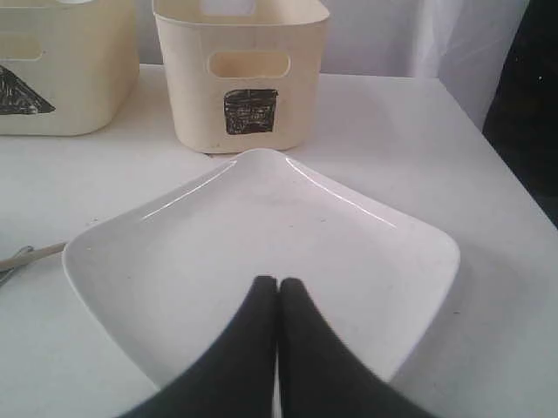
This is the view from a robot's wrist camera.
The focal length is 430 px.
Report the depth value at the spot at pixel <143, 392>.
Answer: roughly 26.9 centimeters
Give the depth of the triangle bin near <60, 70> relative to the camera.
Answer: roughly 46.4 centimeters
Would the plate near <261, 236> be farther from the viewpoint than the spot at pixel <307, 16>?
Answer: no
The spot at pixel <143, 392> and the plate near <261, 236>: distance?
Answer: roughly 16.1 centimeters
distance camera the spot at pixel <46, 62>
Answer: roughly 45.6 centimeters
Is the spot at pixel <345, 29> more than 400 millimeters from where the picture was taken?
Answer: yes
